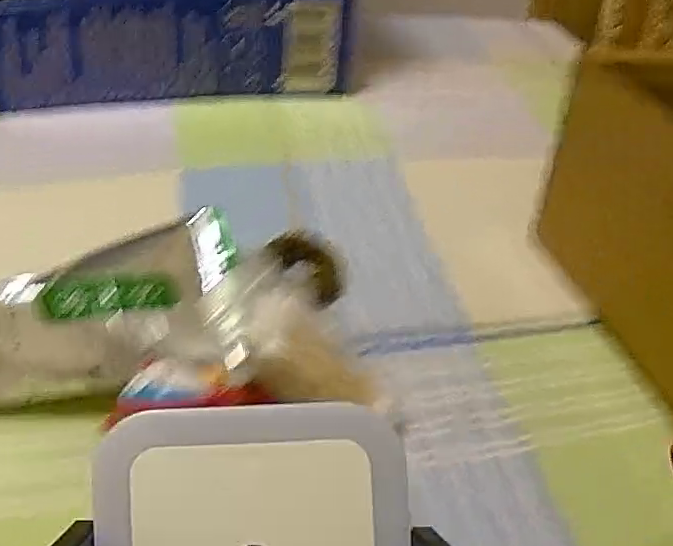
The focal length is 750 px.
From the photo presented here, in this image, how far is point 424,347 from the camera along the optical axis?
0.38m

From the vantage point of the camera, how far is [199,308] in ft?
1.09

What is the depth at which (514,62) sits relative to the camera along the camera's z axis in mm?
693

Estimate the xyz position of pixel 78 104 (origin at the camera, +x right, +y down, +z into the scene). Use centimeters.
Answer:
(-19.3, -13.2, 53.7)

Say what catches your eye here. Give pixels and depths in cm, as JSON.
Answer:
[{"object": "checked green-blue cloth", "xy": [277, 146], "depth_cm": 51.8}, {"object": "silver-green pouch", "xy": [17, 335], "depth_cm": 30.6}]

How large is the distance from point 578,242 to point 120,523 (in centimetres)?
34.3

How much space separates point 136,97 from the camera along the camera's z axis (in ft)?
1.79

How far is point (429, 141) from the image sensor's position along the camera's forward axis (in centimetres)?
54.6

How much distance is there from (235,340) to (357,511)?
0.18 metres

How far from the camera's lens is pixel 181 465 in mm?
133

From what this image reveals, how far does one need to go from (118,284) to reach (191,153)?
7.81 inches

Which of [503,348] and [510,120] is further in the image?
[510,120]

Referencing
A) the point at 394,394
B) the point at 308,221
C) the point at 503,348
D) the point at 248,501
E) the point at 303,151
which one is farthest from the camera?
the point at 303,151

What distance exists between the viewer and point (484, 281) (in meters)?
0.43

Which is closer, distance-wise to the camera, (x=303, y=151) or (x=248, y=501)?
(x=248, y=501)

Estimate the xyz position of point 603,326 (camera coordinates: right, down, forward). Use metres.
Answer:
(0.154, 0.028, 0.410)

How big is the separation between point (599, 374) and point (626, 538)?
102 millimetres

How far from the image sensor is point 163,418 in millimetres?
136
